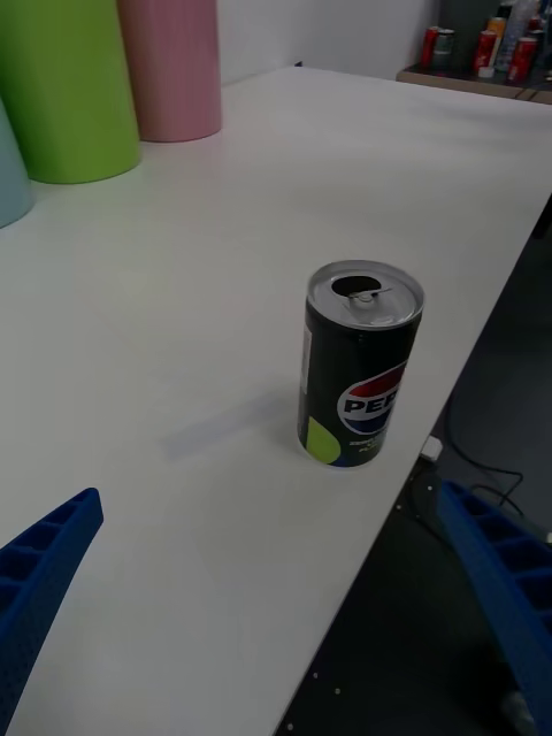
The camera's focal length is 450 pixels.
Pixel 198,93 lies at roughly 23.9 in from the camera.
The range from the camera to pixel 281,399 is 11.4 in.
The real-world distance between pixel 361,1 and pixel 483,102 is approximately 22.6 in.
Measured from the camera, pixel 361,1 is 43.7 in away.
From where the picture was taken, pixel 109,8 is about 18.4 in away.
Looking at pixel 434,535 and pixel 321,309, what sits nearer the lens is pixel 321,309.
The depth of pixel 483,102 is 30.8 in.
